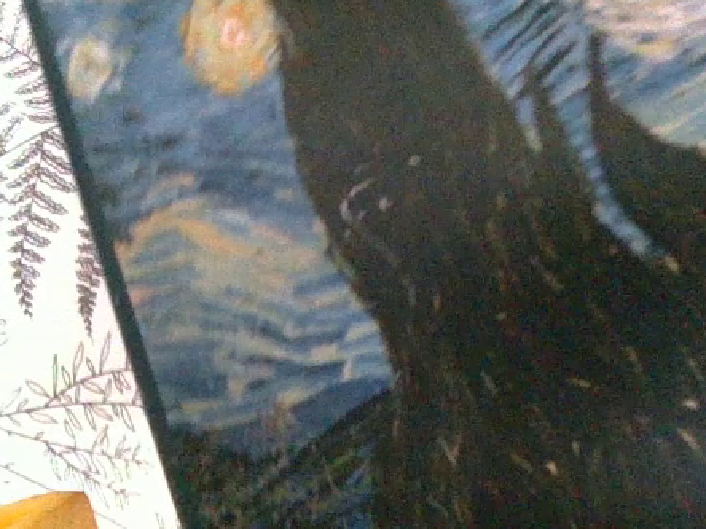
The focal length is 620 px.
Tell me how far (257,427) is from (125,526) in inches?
1.66

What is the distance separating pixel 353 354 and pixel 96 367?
6.4cm

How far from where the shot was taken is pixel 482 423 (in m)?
0.126

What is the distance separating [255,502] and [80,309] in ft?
0.207

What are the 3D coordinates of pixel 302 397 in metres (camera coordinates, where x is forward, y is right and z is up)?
(0.136, -0.011, -0.029)

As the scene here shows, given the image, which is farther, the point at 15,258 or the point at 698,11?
the point at 15,258

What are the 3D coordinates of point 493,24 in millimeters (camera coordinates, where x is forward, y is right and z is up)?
(131, 29, 50)

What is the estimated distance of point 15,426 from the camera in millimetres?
154

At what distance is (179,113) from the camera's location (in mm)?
147

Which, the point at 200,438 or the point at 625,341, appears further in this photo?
the point at 200,438

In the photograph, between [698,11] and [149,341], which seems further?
[149,341]

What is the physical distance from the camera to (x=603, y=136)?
0.124 meters

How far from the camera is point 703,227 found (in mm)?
118

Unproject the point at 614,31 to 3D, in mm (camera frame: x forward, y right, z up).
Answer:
(125, 52, 46)

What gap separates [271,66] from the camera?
142mm

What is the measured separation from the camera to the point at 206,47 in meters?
0.146

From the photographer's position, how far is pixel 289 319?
0.138 metres

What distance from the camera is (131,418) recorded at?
0.146m

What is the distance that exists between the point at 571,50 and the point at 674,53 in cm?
1.9

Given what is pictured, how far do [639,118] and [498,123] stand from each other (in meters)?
0.027

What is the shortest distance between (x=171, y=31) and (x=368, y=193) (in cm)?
6.3
